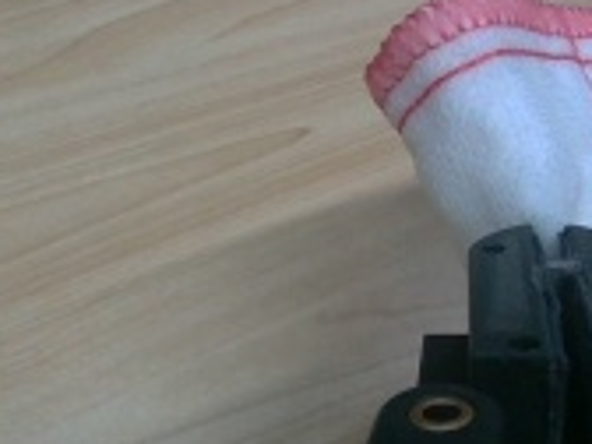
Point (40, 244) lies at roughly 203 mm from the camera.
Point (526, 230) lies at roughly 97 mm from the camera.
Point (1, 343) lies at roughly 187 mm from the camera.
Point (583, 188) lies at roughly 104 mm from the camera.
Point (297, 403) lies at roughly 173 mm from the camera.
Point (5, 262) lies at roughly 201 mm from the camera.
The estimated distance from point (583, 188) to point (297, 403) is 91 mm.
